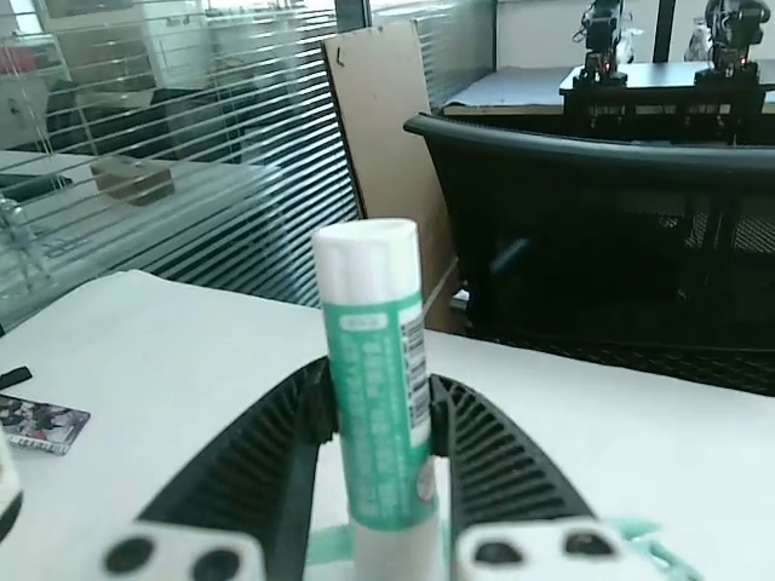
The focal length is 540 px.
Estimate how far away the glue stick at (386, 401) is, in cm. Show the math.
Real size: about 2.1 cm
Edges: (336, 405), (429, 398)
Apparent size = sqrt((429 - 336)^2 + (405 - 398)^2) = 93 px
Depth = focal length * real size / apparent size = 540 * 2.1 / 93 = 12.2 cm
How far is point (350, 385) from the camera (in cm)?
12.1
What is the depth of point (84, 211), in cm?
74.0
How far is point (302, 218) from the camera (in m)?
1.117
